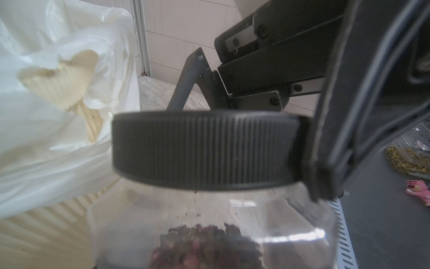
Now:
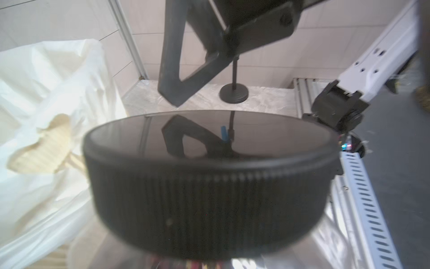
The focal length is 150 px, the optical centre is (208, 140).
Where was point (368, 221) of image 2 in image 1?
[342, 260]
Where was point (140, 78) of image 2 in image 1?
[143, 74]
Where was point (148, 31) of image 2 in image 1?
[162, 32]
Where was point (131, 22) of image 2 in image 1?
[148, 19]
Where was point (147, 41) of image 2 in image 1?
[159, 41]
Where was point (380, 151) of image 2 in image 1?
[356, 195]
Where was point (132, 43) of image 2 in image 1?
[144, 39]
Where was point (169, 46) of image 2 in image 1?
moved
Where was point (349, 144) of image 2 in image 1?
hidden
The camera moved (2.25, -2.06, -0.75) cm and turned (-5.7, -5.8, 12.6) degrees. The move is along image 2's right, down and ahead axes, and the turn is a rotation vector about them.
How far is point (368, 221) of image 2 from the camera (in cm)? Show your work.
Same point in image 1: (342, 260)
Lens distortion: small, but non-square pixels can throw off triangulation
Depth ≈ 29.5 cm
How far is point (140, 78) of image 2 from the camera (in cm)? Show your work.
Same point in image 1: (143, 74)
Lens distortion: small
Corrected for the turn = (143, 74) rotated by (5.7, 5.8, -12.6) degrees = (144, 73)
Disparity in y = 73 - 78 = -5 px, too small to triangulate
Depth ≈ 78.4 cm
